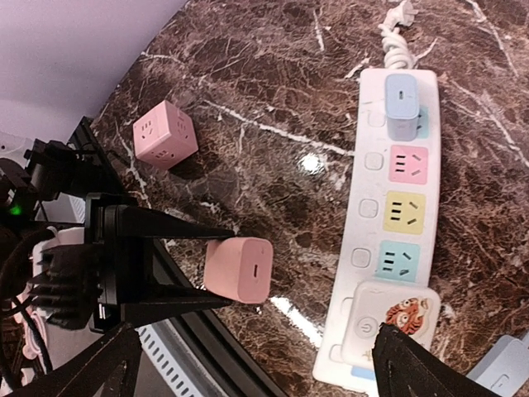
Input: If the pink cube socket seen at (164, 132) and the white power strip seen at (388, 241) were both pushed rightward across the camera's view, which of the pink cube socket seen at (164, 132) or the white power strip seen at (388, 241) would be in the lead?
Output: The white power strip.
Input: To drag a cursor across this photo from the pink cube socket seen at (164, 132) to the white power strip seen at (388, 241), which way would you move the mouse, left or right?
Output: Right.
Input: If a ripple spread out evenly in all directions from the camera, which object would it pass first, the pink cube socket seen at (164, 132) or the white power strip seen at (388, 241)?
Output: The white power strip.
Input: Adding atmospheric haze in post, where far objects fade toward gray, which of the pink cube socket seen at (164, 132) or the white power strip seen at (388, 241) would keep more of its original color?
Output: The white power strip.
